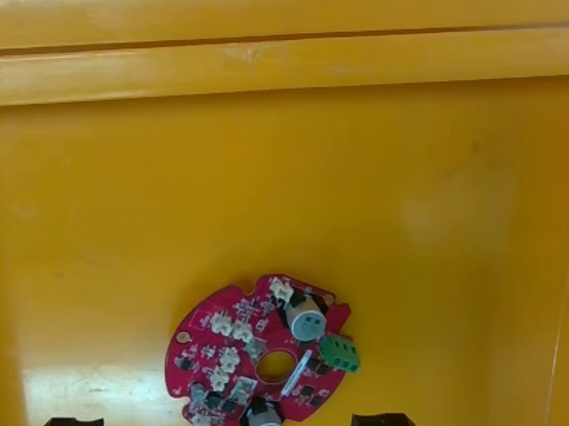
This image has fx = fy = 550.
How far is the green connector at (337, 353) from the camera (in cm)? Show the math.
Real size ≈ 1.7 cm
Edge pixels: (320, 353), (356, 353)
Size in pixels = 356 − 320 = 36 px
Distance = focal length × real size ÷ size in pixels = 550 × 1.7 ÷ 36 = 26.0 cm
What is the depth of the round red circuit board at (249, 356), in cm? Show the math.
Real size ≈ 8.5 cm
Edge pixels: (166, 380), (338, 332)
Size in pixels = √((338 − 166)² + (380 − 332)²) = 179 px
Distance = focal length × real size ÷ size in pixels = 550 × 8.5 ÷ 179 = 26.1 cm
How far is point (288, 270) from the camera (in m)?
0.256
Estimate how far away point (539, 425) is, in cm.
29.0
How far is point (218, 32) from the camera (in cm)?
16.4
